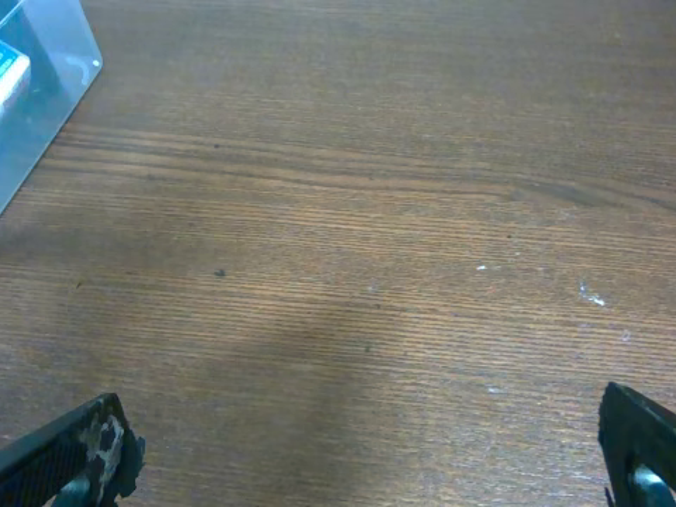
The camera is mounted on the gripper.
The spot at pixel 410,107 appears at a camera distance of 29.0 centimetres.
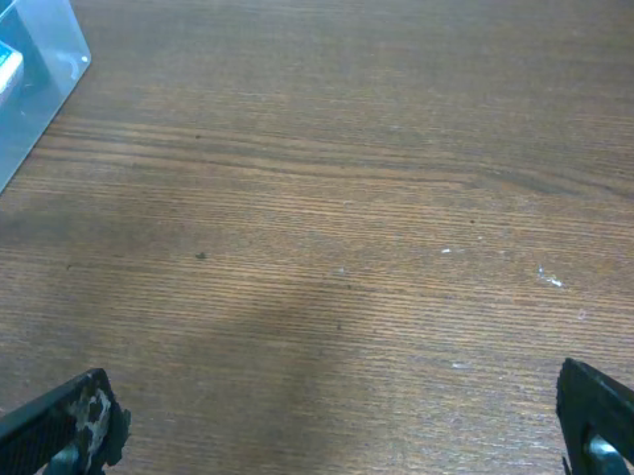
The spot at pixel 318,155 appears at a camera distance of 26.2 centimetres.
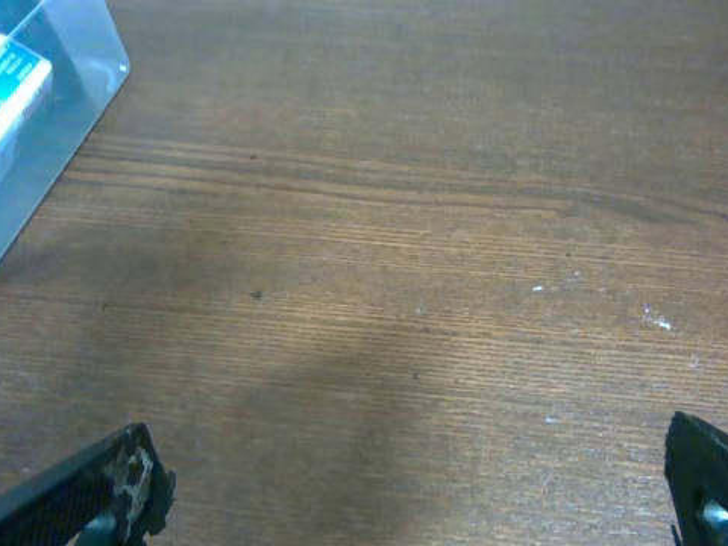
The spot at pixel 501,360 appears at a camera distance of 20.5 centimetres.
